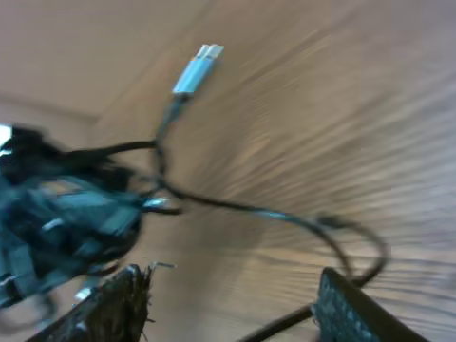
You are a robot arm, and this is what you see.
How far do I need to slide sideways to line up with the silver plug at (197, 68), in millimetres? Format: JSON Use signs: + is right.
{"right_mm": -66}
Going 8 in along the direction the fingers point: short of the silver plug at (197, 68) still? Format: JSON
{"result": true}
